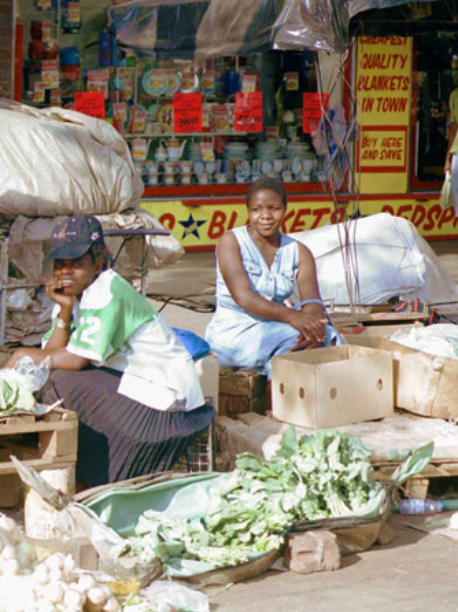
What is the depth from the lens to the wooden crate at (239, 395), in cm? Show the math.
Edges: (218, 392), (267, 392)
Real span across the view ≈ 25.6 cm
Span in pixels = 267 − 218 = 49 px
Focal length ≈ 1220 px
Distance = focal length × real span ÷ span in pixels = 1220 × 25.6 ÷ 49 = 637.4 cm
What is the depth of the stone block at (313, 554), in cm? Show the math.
Edges: (285, 553), (341, 553)
Real span across the view ≈ 21.6 cm
Span in pixels = 341 − 285 = 56 px
Distance = focal length × real span ÷ span in pixels = 1220 × 21.6 ÷ 56 = 470.6 cm
